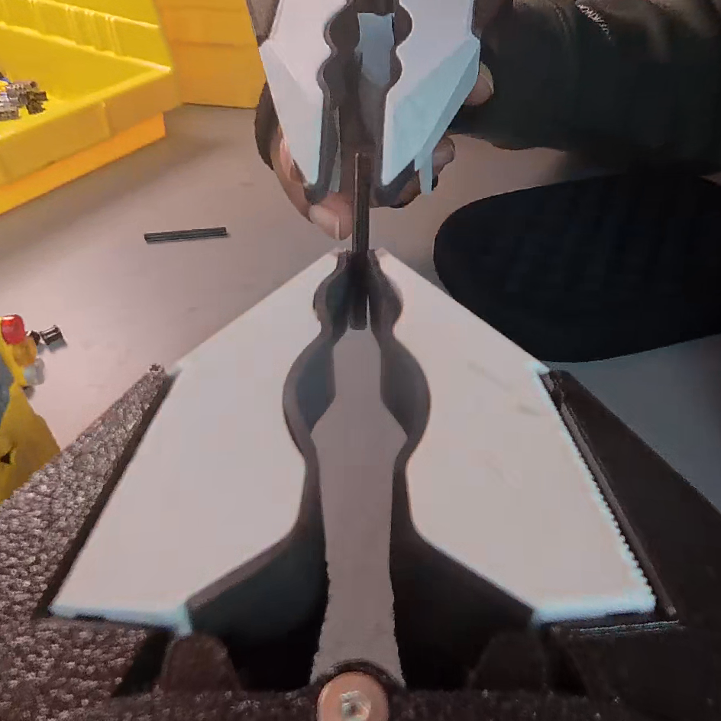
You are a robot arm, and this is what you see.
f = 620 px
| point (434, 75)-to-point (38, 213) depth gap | 8.4 in |
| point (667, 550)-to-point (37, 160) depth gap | 11.6 in |
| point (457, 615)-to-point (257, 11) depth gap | 4.9 in |
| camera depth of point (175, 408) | 3.6 in |
